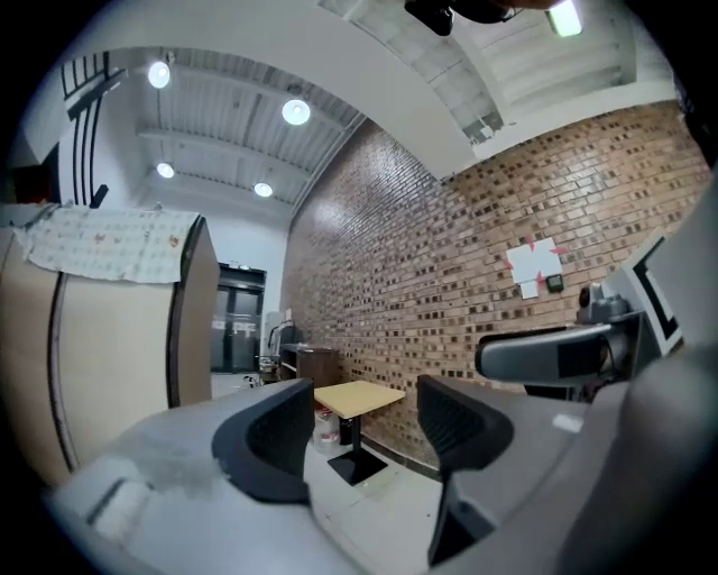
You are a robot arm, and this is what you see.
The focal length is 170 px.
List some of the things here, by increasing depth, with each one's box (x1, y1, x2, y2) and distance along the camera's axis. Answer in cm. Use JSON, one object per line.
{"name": "dark wooden cabinet", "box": [279, 344, 340, 387], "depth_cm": 174.1}
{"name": "round ceiling lamp", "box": [255, 183, 273, 198], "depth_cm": 411.1}
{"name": "black framed glass door", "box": [211, 285, 263, 373], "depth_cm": 421.1}

